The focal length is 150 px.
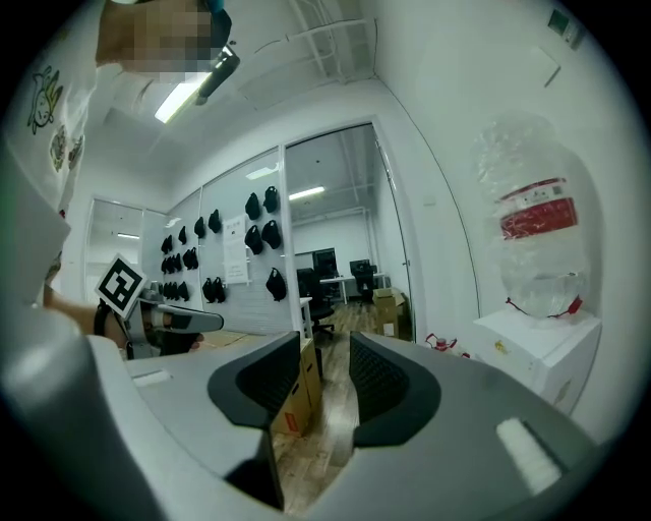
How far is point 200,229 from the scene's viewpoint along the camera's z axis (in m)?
1.520

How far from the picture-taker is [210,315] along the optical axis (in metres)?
0.185

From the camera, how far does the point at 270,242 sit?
1.216m

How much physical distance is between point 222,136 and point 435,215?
2.886 metres

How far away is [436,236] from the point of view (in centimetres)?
92.5

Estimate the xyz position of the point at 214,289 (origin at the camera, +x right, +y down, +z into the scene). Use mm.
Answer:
(-1153, 317, 1381)

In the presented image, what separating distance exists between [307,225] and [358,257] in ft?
6.850

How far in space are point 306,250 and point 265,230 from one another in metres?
4.043

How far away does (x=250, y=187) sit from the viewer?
4.601 ft

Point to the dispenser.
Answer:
(545, 347)

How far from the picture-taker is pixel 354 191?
4.217 m

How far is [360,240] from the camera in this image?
4847 millimetres

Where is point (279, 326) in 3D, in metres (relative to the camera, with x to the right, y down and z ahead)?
(-0.391, 0.579, 1.231)

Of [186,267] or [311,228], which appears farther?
[311,228]

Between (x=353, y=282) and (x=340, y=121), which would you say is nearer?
(x=340, y=121)

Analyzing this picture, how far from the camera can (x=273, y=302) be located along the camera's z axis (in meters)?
1.253

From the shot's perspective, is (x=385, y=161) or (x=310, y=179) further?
(x=310, y=179)

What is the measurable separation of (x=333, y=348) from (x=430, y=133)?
8.081 ft
